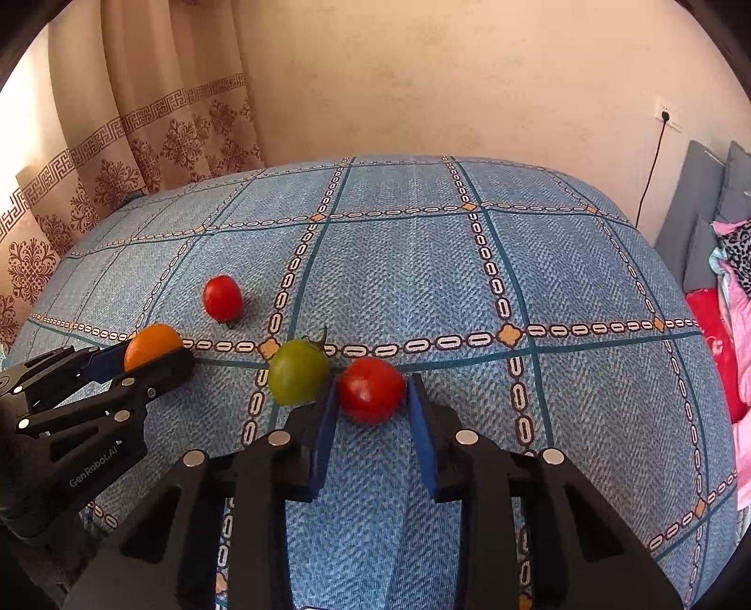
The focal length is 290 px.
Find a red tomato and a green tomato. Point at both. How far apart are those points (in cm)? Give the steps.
Red tomato: pixel (371, 391), depth ~ 10.8 cm
Green tomato: pixel (298, 377), depth ~ 11.5 cm
Difference across the image ~ 3.0 cm
Depth difference = 11.5 - 10.8 = 0.7 cm
Distance = sqrt(difference across the image**2 + depth difference**2) = sqrt(3.0**2 + 0.7**2) = 3.1 cm
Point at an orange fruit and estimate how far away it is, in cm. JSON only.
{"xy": [152, 344], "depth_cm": 12.2}
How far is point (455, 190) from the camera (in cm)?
24.0
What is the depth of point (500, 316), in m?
0.141
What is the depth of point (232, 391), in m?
0.134
